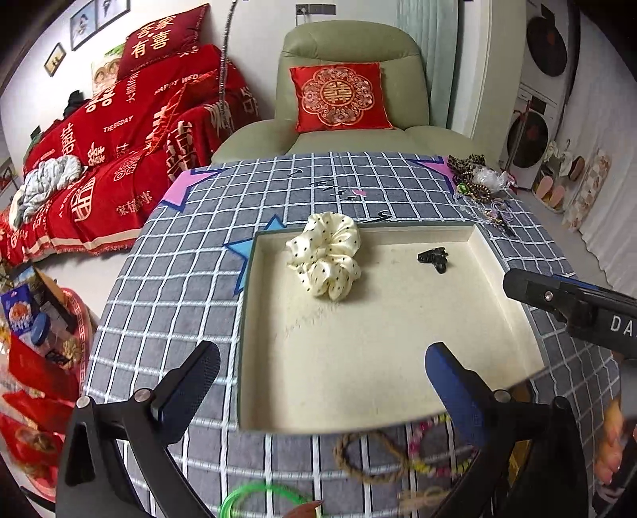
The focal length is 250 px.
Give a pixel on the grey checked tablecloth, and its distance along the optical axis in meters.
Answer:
[167,279], 0.274 meters

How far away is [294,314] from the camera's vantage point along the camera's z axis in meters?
0.238

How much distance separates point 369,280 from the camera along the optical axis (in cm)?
26.2

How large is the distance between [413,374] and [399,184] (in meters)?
0.323

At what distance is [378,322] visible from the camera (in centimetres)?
23.0

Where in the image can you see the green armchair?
(354, 52)

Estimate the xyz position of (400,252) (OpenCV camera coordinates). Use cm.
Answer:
(9.7, -2.5, 28.9)

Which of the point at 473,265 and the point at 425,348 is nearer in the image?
the point at 425,348

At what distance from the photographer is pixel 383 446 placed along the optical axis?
159 mm

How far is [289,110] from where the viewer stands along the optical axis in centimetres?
96.8

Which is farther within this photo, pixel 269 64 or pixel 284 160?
pixel 269 64

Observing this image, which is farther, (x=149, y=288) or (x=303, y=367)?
(x=149, y=288)

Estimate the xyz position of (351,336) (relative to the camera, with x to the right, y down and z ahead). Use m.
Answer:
(0.028, 0.059, 0.222)

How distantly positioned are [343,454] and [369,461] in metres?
0.022

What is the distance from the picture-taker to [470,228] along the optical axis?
28.4cm

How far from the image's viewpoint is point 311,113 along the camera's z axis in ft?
2.824

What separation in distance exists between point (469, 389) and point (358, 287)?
19.0 centimetres

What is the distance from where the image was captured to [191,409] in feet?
0.244

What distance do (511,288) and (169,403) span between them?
0.584 ft
